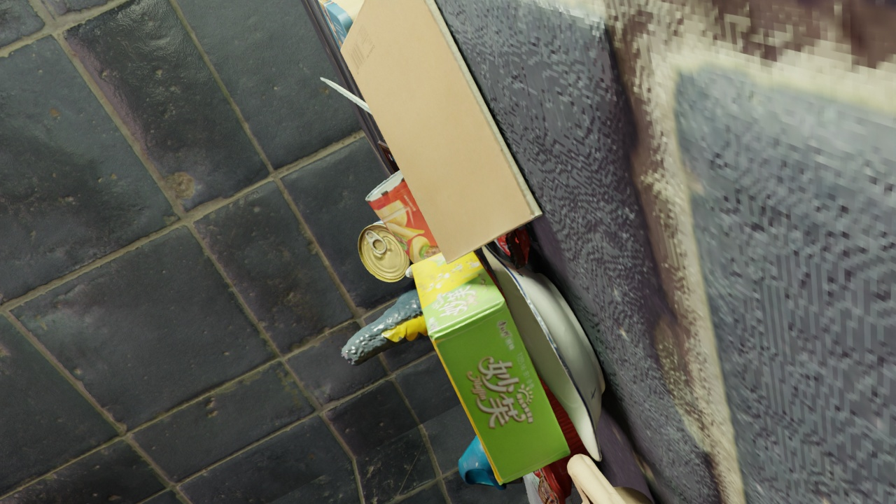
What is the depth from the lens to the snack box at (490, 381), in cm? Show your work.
Edge pixels: (435, 255), (536, 470)
Physical size parallel to the image plane ≈ 22.8 cm
Apparent size = √((536 - 435)² + (470 - 255)²) = 238 px
Focal length ≈ 640 px
Distance = focal length × physical size / apparent size = 640 × 22.8 / 238 = 61.3 cm
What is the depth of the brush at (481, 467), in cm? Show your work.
Edge pixels: (473, 437), (505, 488)
Physical size parallel to the image plane ≈ 7.3 cm
Apparent size = √((505 - 473)² + (488 - 437)²) = 60 px
Distance = focal length × physical size / apparent size = 640 × 7.3 / 60 = 77.9 cm
